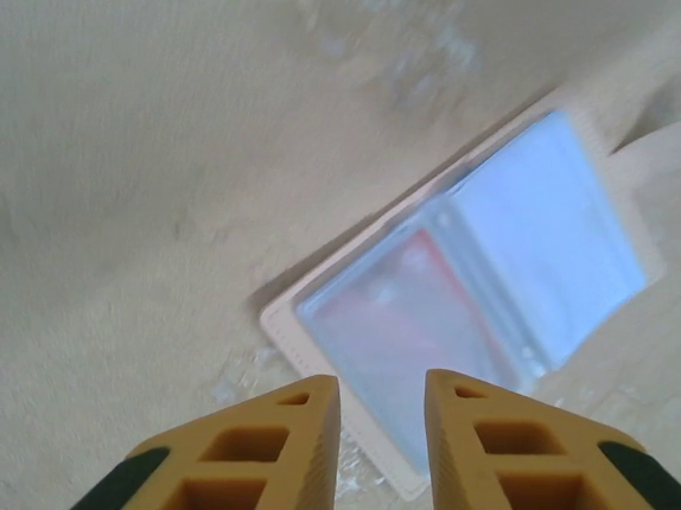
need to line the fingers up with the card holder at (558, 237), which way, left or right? right
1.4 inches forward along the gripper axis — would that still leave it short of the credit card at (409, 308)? Yes.
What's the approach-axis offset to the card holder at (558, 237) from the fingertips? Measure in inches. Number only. 4.3
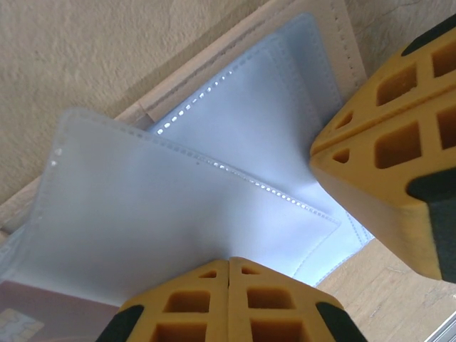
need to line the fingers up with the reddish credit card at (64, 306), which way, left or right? left
